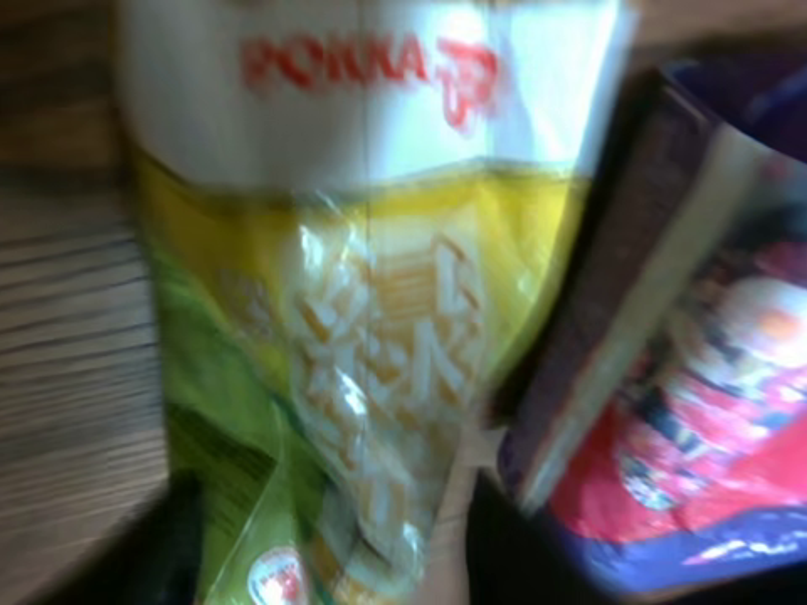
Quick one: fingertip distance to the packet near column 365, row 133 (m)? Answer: approximately 0.068 m
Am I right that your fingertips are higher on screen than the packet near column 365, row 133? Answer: no
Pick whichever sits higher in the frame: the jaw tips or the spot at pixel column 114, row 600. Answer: the jaw tips
